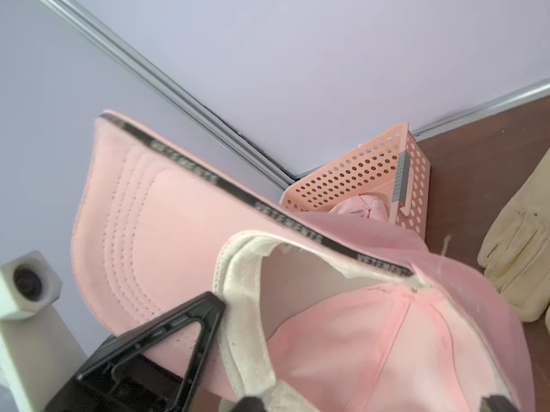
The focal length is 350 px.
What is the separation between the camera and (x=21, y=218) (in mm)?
643

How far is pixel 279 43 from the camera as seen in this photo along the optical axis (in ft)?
1.930

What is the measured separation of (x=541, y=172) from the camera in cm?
33.4

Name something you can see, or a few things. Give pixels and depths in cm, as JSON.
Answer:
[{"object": "white sweatband", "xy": [249, 332], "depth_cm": 22.7}]

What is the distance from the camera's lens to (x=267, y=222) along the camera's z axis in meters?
0.171

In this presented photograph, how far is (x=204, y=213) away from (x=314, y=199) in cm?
49.7

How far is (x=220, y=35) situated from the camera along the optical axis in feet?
2.072

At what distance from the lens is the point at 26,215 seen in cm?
64.7

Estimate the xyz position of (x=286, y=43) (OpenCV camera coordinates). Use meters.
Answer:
(0.024, -0.242, 0.581)

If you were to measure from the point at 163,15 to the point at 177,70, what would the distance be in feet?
0.414

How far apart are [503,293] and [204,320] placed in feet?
0.888

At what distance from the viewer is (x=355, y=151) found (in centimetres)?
57.0

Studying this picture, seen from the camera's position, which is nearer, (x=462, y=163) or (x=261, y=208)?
(x=261, y=208)

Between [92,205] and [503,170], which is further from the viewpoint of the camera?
[503,170]

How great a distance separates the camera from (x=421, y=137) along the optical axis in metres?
0.574

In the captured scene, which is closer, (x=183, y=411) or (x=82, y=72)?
(x=183, y=411)

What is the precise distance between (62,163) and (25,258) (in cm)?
48.4

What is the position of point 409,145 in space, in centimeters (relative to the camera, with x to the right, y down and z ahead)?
(18.9, -7.9, 46.6)
